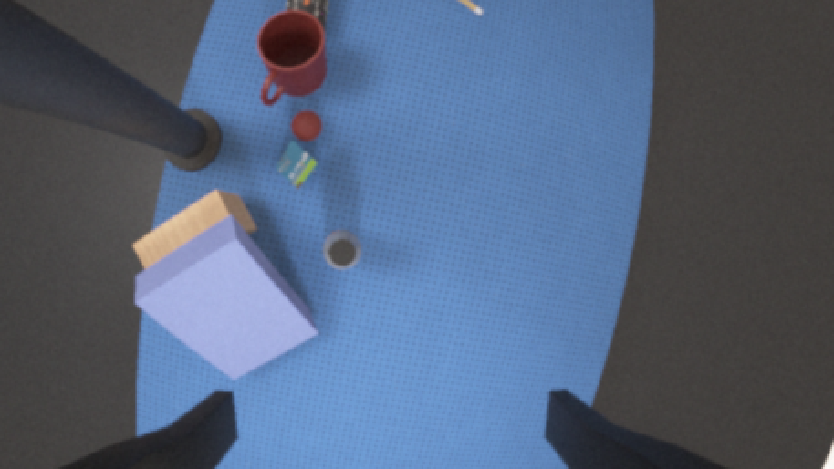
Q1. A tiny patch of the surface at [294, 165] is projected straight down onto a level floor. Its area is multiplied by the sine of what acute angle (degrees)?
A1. 43°

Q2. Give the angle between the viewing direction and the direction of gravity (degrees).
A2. 10°

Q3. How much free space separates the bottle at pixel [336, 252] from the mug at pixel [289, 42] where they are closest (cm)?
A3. 19 cm

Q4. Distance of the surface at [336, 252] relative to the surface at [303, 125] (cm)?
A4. 19 cm

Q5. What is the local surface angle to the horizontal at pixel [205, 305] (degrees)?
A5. 40°

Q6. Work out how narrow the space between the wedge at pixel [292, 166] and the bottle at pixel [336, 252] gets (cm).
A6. 8 cm

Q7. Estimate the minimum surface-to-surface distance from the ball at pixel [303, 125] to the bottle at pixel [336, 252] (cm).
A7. 13 cm

